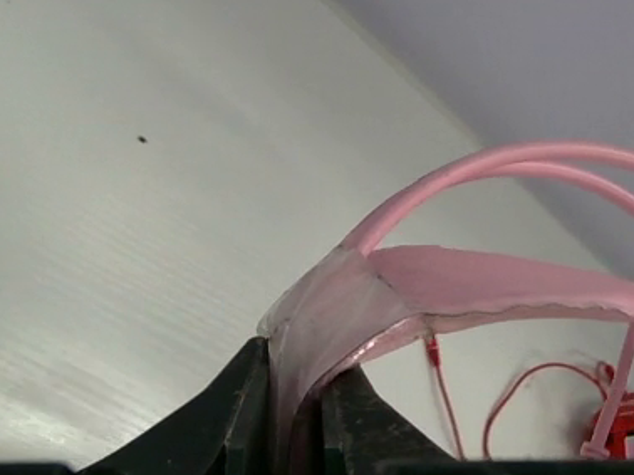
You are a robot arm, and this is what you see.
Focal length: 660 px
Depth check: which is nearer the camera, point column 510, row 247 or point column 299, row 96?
Point column 299, row 96

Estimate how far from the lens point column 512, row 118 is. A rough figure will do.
23 inches

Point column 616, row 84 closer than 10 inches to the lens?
No

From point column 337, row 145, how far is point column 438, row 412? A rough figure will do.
8 inches

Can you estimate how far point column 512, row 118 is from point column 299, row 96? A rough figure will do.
9 inches

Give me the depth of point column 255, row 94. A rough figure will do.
17 inches

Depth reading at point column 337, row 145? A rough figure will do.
19 inches

